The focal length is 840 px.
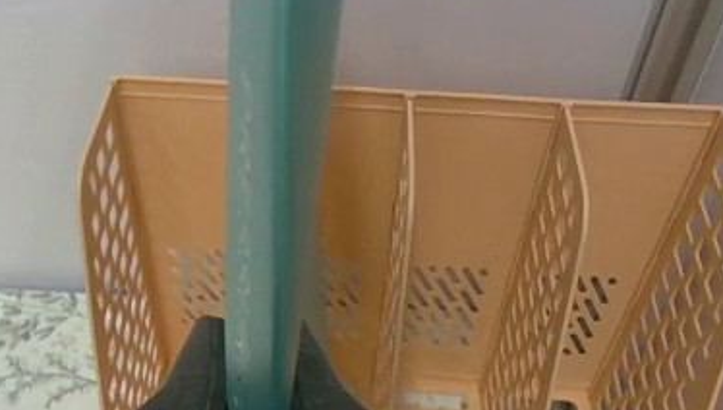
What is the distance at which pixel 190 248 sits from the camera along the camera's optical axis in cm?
53.4

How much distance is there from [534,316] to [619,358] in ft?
0.417

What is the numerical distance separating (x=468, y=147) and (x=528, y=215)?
0.213 feet

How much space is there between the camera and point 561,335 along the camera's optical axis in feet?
1.397

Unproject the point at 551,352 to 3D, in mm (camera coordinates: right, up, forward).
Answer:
(96, -76, 441)

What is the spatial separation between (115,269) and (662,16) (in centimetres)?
34.6

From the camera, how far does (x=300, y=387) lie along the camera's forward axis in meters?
0.106

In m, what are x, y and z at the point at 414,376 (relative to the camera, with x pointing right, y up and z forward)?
(0.038, -0.128, 0.629)

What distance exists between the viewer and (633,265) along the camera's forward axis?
0.541m

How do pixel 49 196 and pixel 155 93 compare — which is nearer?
pixel 155 93

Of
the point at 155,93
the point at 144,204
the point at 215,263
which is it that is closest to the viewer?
the point at 155,93

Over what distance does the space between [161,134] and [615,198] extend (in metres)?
0.262

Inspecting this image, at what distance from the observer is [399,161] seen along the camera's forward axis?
0.479m

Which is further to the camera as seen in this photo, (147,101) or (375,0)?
(375,0)

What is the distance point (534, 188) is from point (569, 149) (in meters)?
0.065

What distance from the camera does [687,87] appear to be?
0.523 m

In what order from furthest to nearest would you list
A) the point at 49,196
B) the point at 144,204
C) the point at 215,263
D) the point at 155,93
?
the point at 49,196
the point at 215,263
the point at 144,204
the point at 155,93

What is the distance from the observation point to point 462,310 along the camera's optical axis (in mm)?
577

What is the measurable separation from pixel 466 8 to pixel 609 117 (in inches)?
4.39

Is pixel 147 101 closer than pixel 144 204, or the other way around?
pixel 147 101

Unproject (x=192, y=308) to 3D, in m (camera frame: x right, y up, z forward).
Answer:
(-0.119, -0.072, 0.571)

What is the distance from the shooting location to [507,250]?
1.751ft

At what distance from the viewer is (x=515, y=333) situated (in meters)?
0.530
